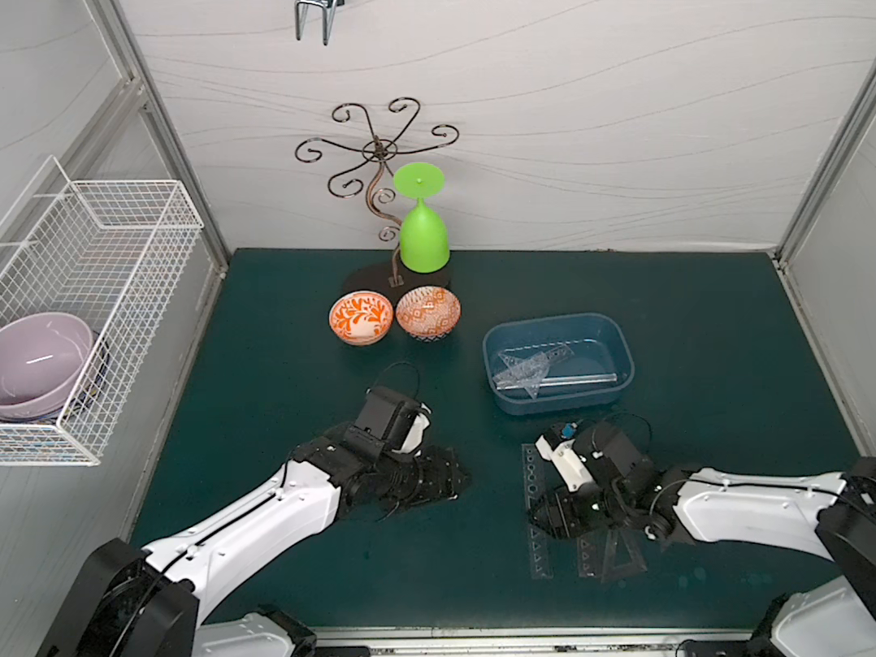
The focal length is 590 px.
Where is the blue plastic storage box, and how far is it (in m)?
(541, 364), 1.052 m
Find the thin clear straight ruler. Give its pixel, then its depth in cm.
(530, 381), 102.4 cm
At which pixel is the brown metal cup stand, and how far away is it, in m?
(390, 276), 1.155 m
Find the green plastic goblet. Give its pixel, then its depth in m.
(423, 242), 0.940 m
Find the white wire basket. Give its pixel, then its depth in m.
(88, 274), 0.770 m
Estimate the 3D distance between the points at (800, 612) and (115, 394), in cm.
75.0
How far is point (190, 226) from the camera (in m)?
0.793
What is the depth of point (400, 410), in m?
0.692
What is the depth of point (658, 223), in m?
1.215
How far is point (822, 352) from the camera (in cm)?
114.0
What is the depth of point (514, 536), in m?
0.872
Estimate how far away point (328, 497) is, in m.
0.578
